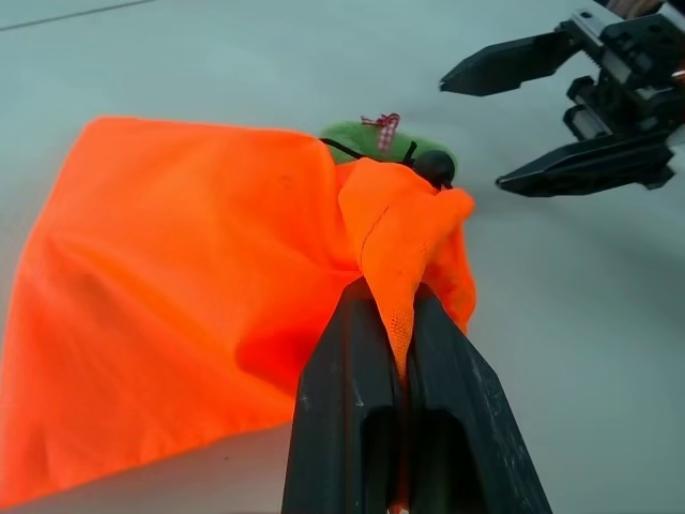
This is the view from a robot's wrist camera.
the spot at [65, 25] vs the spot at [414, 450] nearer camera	spot at [414, 450]
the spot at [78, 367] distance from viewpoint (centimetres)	12.1
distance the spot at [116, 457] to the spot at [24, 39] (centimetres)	22.3
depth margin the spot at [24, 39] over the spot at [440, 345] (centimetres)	15.0
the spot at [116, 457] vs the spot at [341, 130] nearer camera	spot at [116, 457]
